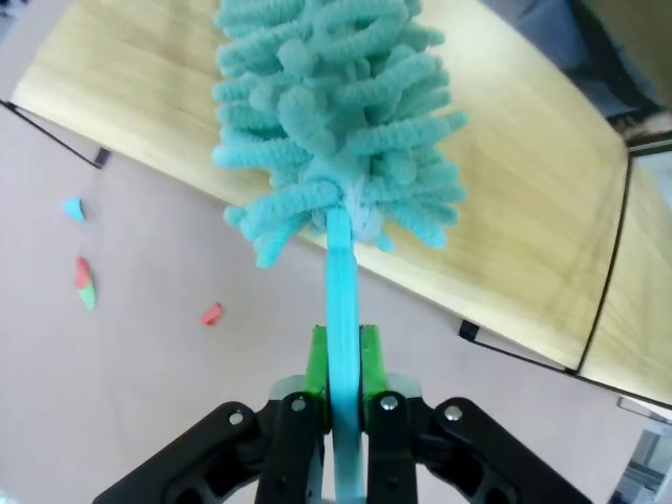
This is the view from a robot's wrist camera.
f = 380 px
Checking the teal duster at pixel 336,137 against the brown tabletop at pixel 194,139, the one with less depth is the teal duster.
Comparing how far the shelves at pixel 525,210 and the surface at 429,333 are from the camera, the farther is the surface at 429,333.
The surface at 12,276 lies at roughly 26 cm from the camera.
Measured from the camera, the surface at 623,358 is 26 cm away.
